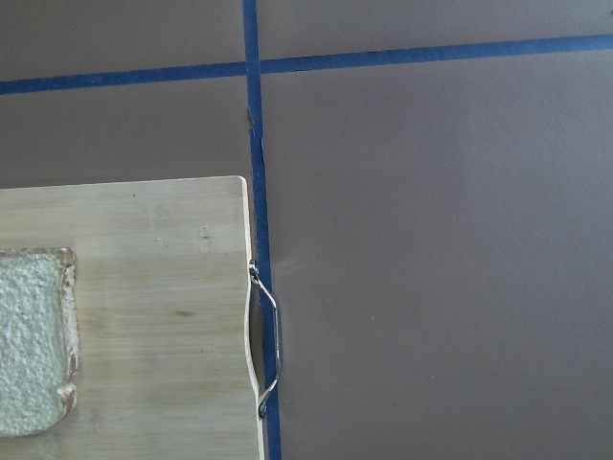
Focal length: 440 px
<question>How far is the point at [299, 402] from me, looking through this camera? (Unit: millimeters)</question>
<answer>The camera is 332 mm from the point at [299, 402].</answer>
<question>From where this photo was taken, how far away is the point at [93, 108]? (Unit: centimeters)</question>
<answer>Depth: 33.3 cm.</answer>
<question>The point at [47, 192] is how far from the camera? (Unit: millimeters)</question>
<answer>Maybe 328 mm.</answer>
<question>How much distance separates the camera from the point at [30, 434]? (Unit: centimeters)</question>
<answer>Close to 33.3 cm.</answer>
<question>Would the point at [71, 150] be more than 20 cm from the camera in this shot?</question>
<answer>Yes</answer>
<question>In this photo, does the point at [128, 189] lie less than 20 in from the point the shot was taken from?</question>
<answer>Yes</answer>
